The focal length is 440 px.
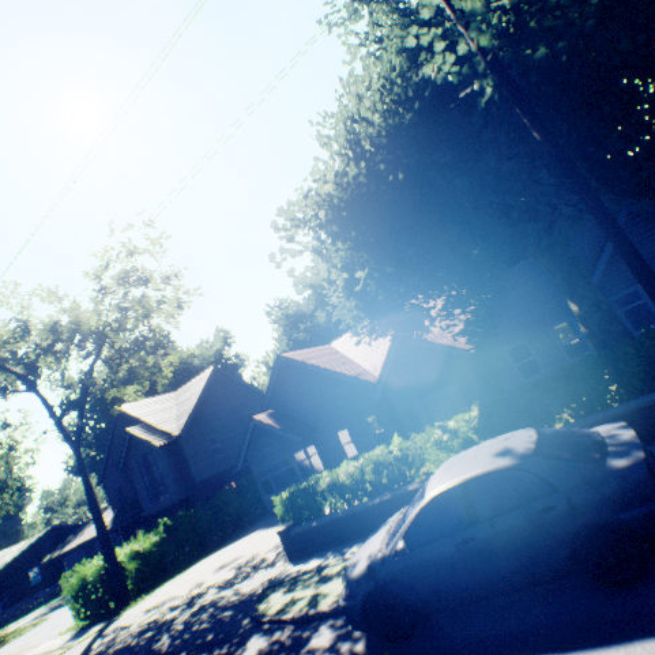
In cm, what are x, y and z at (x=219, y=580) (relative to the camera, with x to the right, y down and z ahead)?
(-366, 859, 1563)

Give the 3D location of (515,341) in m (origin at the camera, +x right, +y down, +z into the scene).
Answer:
(8.14, 0.52, 18.78)

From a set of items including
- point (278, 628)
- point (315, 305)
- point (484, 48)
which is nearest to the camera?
point (484, 48)

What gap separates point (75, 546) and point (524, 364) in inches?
1452

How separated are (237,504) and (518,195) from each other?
82.4 feet

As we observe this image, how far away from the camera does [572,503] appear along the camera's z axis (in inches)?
204

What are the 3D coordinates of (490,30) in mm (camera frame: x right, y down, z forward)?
(2426, -4413, 6121)

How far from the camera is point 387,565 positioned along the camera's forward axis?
6293mm

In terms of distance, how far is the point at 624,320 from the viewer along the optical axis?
1572cm

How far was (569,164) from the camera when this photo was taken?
6.04 metres

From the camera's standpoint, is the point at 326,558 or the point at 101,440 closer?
the point at 326,558

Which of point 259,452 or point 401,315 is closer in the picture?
point 401,315

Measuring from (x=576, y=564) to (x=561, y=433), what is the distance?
1.58 meters

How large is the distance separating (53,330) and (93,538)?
2260cm

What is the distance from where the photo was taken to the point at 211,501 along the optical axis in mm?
26810

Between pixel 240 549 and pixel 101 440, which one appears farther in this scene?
pixel 101 440

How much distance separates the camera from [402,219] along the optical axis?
9.26 meters

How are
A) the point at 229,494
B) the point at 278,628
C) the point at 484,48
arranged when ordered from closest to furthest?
the point at 484,48 < the point at 278,628 < the point at 229,494

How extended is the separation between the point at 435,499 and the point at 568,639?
77.6 inches

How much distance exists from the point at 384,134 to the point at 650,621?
33.1 feet

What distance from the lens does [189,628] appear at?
38.4ft

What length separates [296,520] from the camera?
44.0ft

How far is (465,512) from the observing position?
587 centimetres
